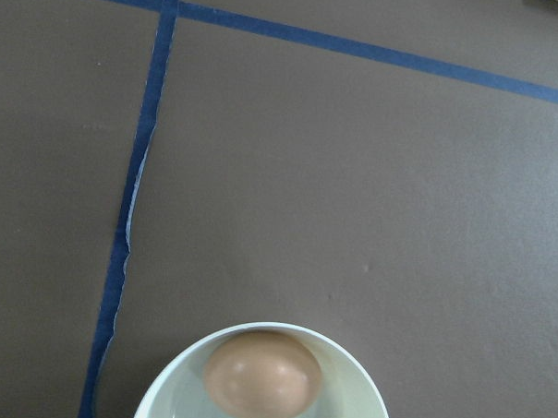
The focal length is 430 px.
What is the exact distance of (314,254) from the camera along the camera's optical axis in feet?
0.84

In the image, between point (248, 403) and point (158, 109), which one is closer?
point (248, 403)

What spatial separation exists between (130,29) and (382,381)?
25.5cm

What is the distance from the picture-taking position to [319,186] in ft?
0.85

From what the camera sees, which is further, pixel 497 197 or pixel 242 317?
pixel 497 197

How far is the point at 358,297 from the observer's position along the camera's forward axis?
0.842 ft

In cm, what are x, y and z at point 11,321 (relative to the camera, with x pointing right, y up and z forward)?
(-14.1, -5.9, 22.3)

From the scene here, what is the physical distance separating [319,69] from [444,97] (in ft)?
0.28

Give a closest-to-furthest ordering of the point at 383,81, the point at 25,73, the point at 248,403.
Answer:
the point at 248,403 < the point at 25,73 < the point at 383,81

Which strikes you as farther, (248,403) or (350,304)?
(350,304)

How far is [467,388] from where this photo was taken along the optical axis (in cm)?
26.1

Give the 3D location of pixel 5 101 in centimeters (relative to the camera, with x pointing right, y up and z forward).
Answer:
(-15.2, 6.0, 23.6)

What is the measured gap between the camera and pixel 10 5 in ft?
0.80

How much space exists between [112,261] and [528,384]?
0.26 meters

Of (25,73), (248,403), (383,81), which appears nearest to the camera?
(248,403)

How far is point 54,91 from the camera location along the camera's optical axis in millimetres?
241

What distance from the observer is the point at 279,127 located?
0.857 ft

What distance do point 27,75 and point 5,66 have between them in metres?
0.01

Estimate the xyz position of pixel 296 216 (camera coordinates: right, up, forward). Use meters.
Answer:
(0.010, -0.004, 0.256)

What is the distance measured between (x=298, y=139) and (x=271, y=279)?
0.281 ft

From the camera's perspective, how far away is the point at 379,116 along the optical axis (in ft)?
0.90

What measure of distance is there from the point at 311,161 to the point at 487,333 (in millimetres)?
153

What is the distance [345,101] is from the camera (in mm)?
270
